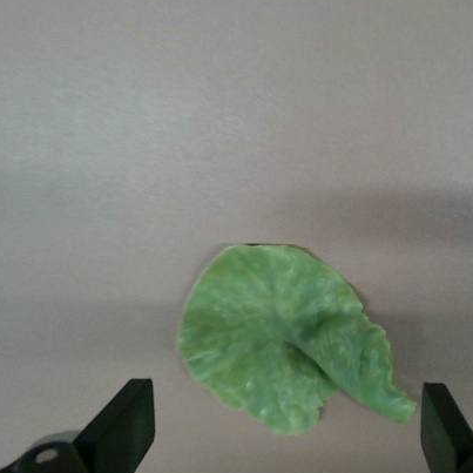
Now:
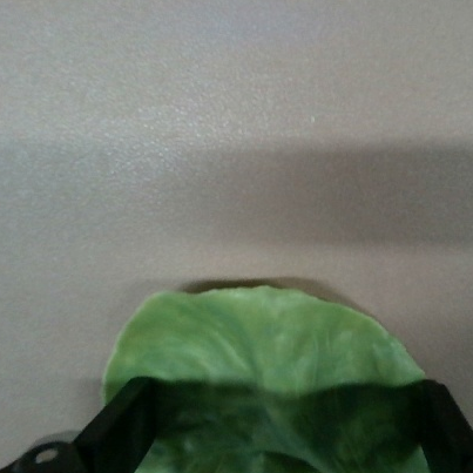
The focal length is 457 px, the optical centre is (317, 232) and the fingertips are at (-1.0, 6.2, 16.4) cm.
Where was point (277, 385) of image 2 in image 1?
[285, 301]
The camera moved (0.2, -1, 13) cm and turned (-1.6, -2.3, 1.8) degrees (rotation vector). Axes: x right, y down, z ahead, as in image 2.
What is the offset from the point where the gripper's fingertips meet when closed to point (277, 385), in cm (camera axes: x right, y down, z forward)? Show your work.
Same point in image 1: (285, 301)
Lens distortion: small
With the camera's turn undone = (285, 301) rotated by (1.6, 2.3, -1.8) degrees = (305, 289)
Shift in y = 289 - 385 = -96 px
Pixels from centre = 289 - 232 = 57 px
Depth = (focal length · move down - pixels from centre · move ahead) / shift = (457 · (-1) - 57 · 13) / (-96) = (-457 - 741) / (-96) = -1198 / (-96) = 12.5 cm
Right of the camera = (x - centre x) · depth / focal length = (277 - 317) · 12.5 / 457 = -1.1 cm
Down from the camera = (y - centre y) · depth / focal length = (385 - 232) · 12.5 / 457 = 4.2 cm
From the fingertips = (right, down, depth) - fingertips = (-1.1, 4.2, 12.5) - (-1.0, 6.2, 16.4) = (-0.1, -2.0, -3.9) cm
Would closing now pinch that exact spot? no
